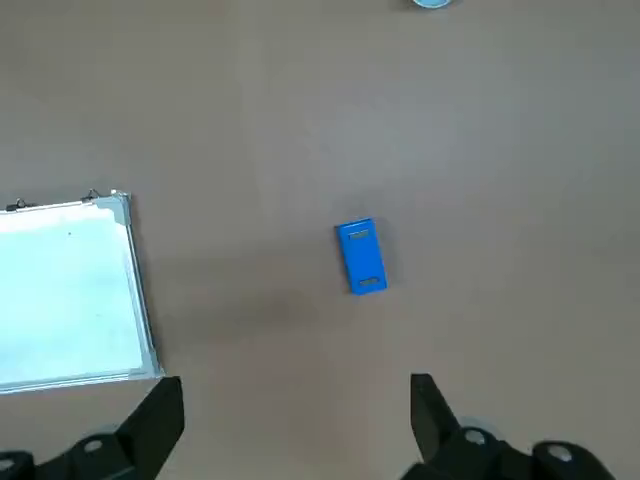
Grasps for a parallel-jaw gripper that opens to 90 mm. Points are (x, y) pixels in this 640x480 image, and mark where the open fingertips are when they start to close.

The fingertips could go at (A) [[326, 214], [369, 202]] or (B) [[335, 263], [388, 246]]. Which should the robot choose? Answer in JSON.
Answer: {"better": "B", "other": "misses"}

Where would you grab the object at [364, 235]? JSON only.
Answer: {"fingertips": [[338, 260], [385, 249]]}

